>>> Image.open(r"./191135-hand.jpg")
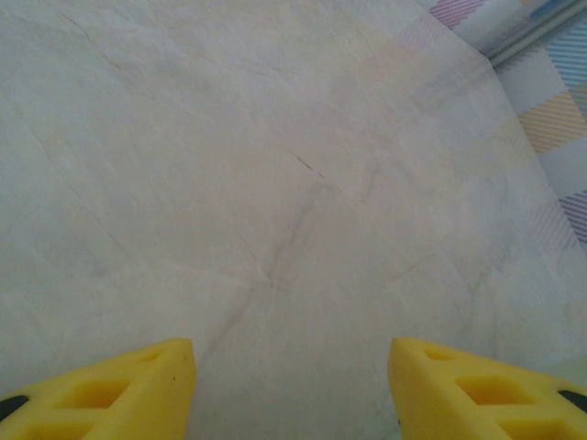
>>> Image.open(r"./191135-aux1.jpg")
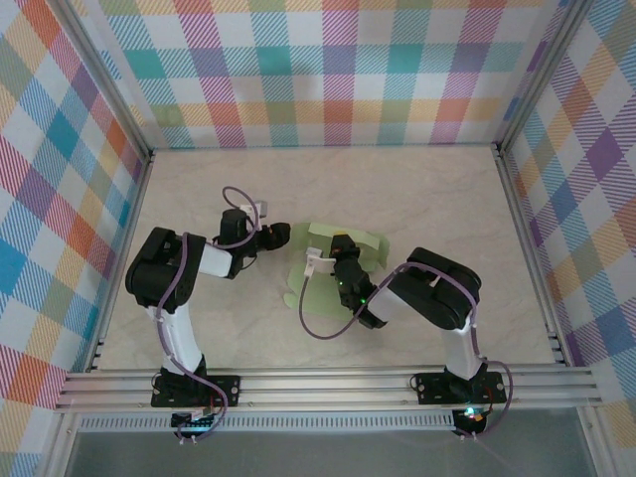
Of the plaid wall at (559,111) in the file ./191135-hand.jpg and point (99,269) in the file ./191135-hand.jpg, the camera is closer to point (99,269) in the file ./191135-hand.jpg.
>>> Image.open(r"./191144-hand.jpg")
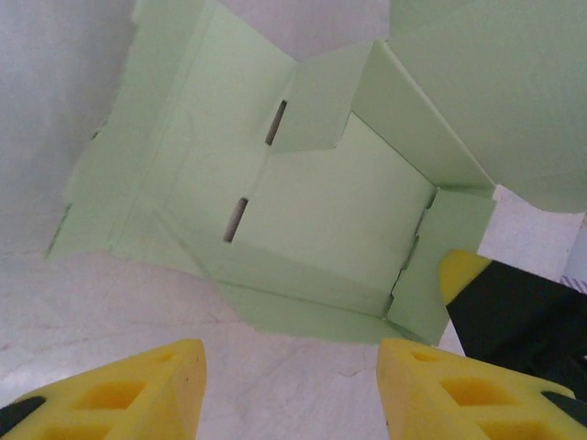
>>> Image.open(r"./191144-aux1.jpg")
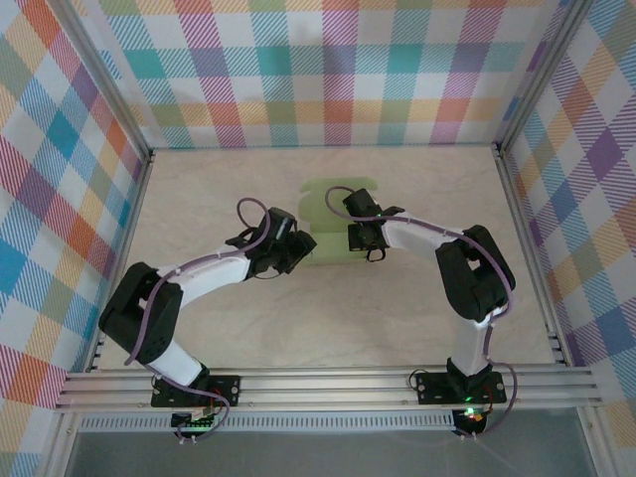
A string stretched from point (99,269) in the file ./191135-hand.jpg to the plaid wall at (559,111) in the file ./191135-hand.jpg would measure 0.778 m.
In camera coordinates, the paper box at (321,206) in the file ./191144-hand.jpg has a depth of 0.187 m.
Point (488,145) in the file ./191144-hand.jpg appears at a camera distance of 0.174 m.
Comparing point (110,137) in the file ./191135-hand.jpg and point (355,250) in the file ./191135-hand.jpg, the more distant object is point (355,250) in the file ./191135-hand.jpg.
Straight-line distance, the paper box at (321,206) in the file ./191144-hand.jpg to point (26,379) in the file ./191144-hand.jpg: 0.139 m.
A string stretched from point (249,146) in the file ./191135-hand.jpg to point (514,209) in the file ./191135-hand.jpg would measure 0.353 m.
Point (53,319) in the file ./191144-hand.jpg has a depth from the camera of 0.120 m.
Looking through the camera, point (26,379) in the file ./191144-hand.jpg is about 0.119 m away.
